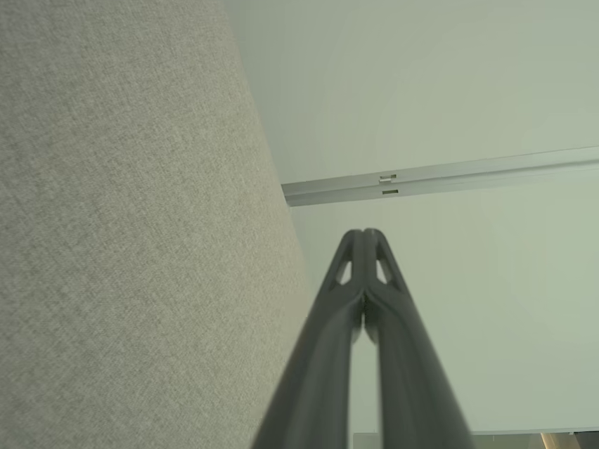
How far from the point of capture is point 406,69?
1.949 feet

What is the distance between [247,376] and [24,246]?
19.8cm

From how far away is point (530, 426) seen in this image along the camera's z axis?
3.387ft

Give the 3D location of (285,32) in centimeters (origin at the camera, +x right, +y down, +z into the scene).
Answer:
(-2.5, -34.3, 61.3)

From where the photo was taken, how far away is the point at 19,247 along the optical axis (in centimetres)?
14.8

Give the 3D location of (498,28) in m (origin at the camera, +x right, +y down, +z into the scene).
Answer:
(0.336, -0.335, 0.526)

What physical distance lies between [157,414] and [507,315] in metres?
0.903

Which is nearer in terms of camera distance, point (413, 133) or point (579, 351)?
point (413, 133)

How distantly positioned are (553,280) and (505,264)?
13.4cm

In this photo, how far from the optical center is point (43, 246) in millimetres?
156

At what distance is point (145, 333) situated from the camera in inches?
7.94

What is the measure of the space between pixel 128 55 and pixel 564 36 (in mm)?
660

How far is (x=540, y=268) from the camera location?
0.747 m

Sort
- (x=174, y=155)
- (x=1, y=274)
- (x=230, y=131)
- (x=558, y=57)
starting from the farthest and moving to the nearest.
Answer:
(x=558, y=57) > (x=230, y=131) > (x=174, y=155) > (x=1, y=274)

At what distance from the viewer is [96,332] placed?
0.575ft

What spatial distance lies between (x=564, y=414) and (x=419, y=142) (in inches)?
42.13

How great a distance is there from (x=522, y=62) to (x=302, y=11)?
395 mm

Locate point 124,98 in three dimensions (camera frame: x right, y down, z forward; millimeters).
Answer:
(-96, -71, 203)

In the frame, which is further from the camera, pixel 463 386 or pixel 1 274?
pixel 463 386

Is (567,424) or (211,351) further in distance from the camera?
(567,424)

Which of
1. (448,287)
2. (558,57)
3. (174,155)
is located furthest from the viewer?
(448,287)

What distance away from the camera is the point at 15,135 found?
14.9 cm

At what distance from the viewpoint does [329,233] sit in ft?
2.701
